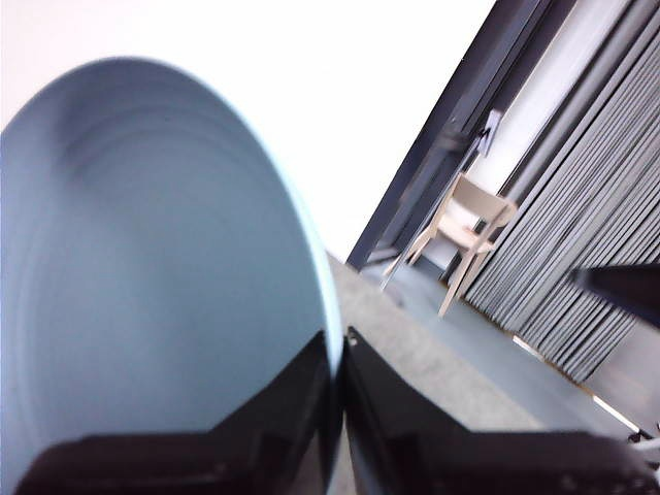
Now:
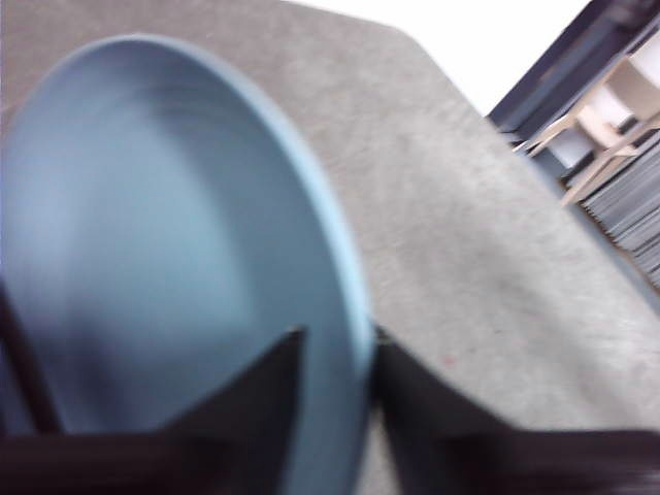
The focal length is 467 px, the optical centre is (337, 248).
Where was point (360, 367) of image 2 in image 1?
moved
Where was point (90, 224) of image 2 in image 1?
out of view
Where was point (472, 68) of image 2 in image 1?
[328, 213]
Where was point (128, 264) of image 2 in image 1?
out of view
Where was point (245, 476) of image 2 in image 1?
on the gripper
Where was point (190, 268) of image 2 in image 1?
out of view
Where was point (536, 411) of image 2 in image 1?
out of view
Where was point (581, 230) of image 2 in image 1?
[435, 342]
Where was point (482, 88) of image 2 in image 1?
[342, 226]
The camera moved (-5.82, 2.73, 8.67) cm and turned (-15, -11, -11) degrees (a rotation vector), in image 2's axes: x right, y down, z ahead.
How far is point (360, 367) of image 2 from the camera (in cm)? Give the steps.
Match in image 1: it moved, so can't triangulate
Estimated depth: about 12.5 cm
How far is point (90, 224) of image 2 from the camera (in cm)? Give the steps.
Match in image 1: out of view, so can't triangulate
Estimated depth: about 19.6 cm
